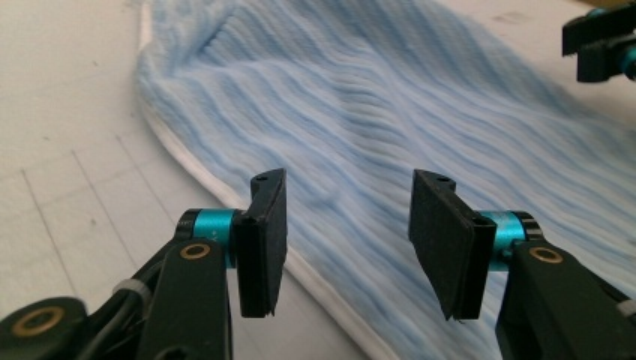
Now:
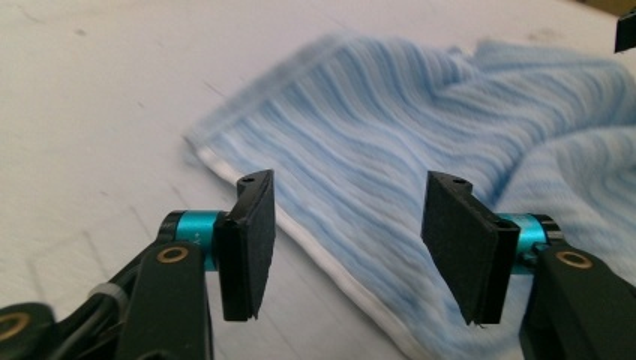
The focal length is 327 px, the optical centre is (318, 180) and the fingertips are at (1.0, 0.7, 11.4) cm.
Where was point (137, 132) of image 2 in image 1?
[87, 87]
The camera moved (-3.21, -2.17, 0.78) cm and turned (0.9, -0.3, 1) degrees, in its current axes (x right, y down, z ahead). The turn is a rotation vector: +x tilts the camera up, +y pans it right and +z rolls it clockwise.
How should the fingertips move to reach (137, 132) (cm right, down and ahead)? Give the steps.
In image 1: (87, 87)
Lens distortion: small
With the camera's turn undone = (87, 87) rotated by (-0.9, 0.3, -1) degrees = (89, 97)
Disparity in x = 89 − 137 = -48 px
Pixels from centre = 89 − 318 = -229 px
Depth = (focal length × move right − pixels from centre × move ahead) ÷ disparity = (327 × (-3.21) − (-229) × 0.78) ÷ (-48) = (-1049.67 − (-178.62)) ÷ (-48) = -871.05 ÷ (-48) = 18.1 cm
Right of the camera = (x − centre x) × depth ÷ focal length = (137 − 318) × 18.1 ÷ 327 = -10.0 cm
Down from the camera = (y − centre y) × depth ÷ focal length = (132 − 180) × 18.1 ÷ 327 = -2.7 cm
Offset = (right, down, depth) − fingertips = (-10.0, -2.7, 18.1) − (1.0, 0.7, 11.4) = (-11.0, -3.4, 6.7) cm
Between the fingers? no
